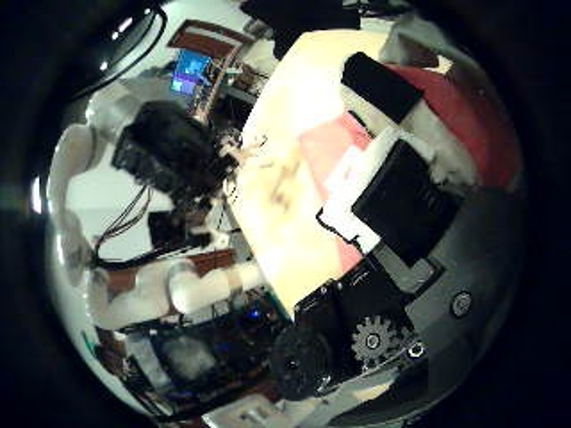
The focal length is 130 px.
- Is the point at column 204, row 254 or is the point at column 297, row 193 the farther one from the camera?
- The point at column 204, row 254
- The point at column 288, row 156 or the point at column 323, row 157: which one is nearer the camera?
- The point at column 323, row 157
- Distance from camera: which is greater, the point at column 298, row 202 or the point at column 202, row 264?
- The point at column 202, row 264
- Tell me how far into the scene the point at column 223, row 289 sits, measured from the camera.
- 32.9 cm
